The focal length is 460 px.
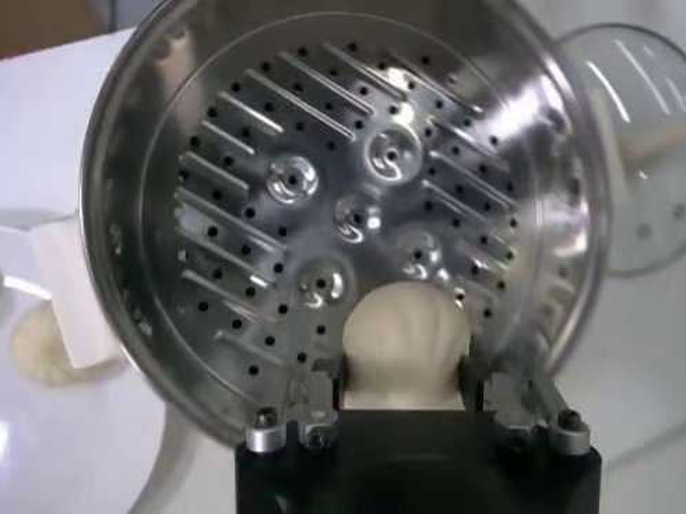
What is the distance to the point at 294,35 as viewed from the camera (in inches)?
12.35

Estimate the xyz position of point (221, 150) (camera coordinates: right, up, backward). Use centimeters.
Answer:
(-7.9, 7.0, -30.9)

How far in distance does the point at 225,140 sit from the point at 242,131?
0.01m

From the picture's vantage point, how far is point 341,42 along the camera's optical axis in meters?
0.32

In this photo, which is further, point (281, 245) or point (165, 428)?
point (165, 428)

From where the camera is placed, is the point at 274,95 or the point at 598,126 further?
the point at 274,95

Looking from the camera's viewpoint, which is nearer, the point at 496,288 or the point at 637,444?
the point at 496,288

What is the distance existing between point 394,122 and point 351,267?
10.8 cm

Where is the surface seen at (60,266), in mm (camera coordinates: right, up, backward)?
(-147, -5, -251)

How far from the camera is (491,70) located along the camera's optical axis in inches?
12.63

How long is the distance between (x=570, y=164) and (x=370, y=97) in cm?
14.4

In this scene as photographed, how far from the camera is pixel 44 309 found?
429mm

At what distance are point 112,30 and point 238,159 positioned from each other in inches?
32.67

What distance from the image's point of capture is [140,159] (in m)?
0.29

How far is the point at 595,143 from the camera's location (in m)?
0.27

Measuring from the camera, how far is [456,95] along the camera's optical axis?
0.33 m

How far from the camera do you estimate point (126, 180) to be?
0.28 m

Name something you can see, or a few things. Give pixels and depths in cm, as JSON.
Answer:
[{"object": "perforated tray", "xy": [334, 210], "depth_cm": 31.7}, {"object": "held baozi", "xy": [405, 342], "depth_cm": 22.4}]
